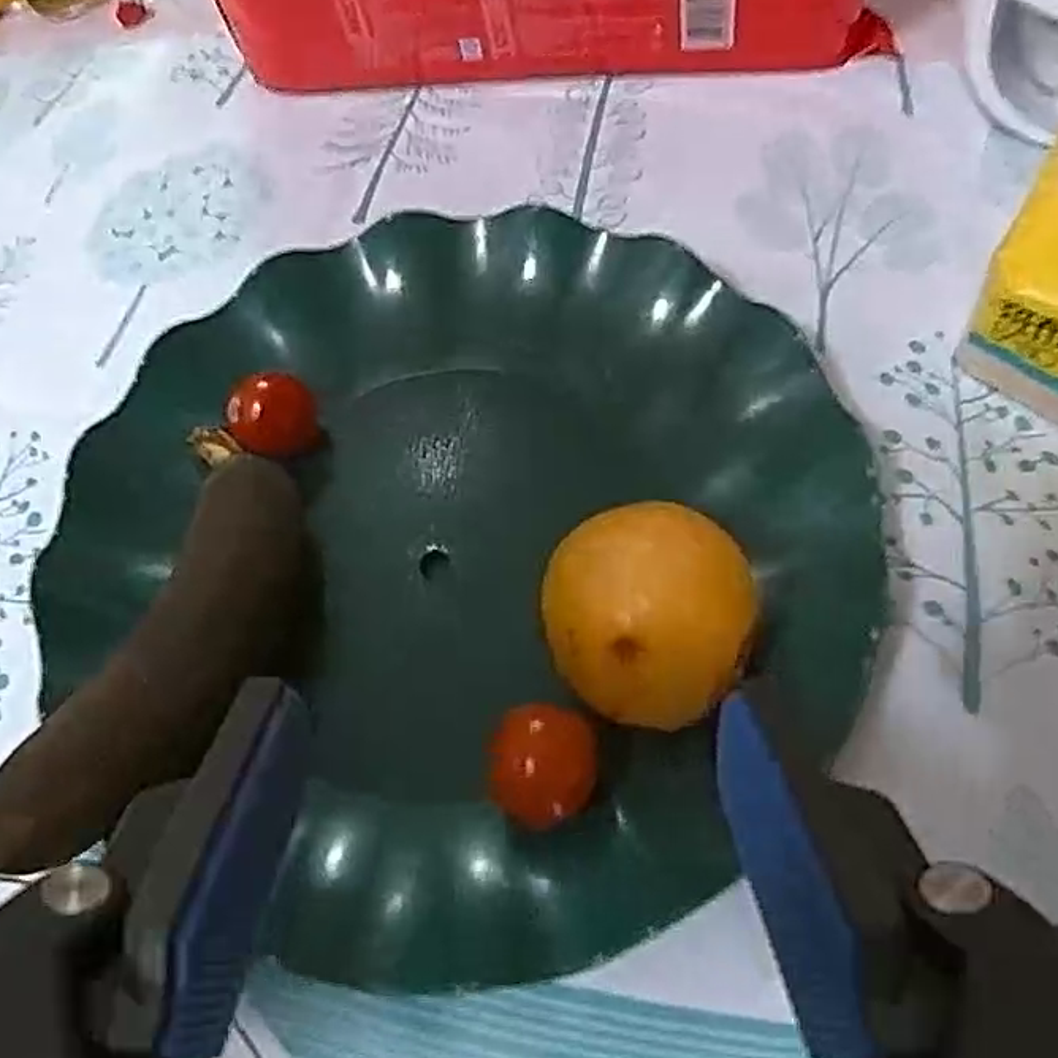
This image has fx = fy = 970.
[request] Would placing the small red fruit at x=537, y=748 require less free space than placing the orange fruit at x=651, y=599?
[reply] Yes.
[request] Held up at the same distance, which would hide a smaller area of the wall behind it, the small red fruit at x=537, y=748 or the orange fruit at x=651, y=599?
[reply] The small red fruit.
